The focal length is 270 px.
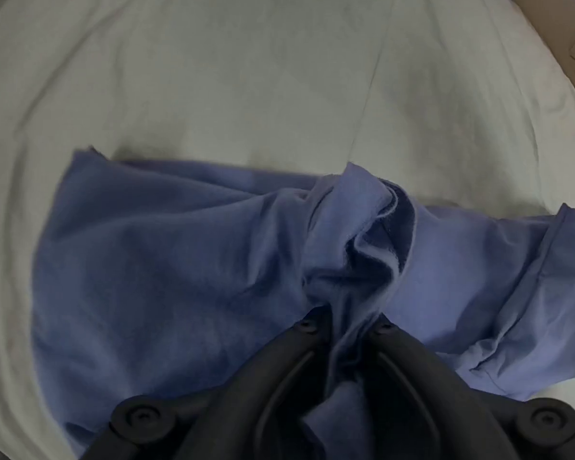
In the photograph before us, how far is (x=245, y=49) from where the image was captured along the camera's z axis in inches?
7.17

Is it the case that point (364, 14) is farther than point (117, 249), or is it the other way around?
point (364, 14)

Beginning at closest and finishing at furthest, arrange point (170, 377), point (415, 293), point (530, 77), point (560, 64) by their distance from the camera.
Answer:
point (170, 377) → point (415, 293) → point (530, 77) → point (560, 64)

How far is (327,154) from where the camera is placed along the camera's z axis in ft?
0.555

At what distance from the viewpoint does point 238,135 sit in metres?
0.162

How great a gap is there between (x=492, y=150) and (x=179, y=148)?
0.264 meters

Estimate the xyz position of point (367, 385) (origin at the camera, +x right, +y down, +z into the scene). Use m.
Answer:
(0.026, 0.057, 0.087)

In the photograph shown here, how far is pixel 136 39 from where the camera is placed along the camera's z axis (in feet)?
0.556

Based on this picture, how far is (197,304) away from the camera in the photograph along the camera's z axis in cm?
13.0

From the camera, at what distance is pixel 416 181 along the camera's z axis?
17.5 centimetres

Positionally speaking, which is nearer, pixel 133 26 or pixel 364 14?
pixel 133 26

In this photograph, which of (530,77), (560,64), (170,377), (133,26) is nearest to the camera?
(170,377)

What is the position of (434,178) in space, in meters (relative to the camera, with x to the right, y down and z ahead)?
(0.108, -0.037, 0.179)

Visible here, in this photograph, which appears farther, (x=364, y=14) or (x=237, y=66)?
(x=364, y=14)

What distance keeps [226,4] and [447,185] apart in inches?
10.13

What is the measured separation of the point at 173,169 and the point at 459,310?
0.189 m

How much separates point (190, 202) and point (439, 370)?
0.132m

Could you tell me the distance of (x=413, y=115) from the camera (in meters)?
0.192

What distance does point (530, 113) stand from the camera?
0.784ft

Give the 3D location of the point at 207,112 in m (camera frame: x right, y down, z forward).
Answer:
(-0.054, -0.073, 0.163)

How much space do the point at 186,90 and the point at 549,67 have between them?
0.747m

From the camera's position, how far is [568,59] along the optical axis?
36.7 centimetres

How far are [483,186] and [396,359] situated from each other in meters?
0.188
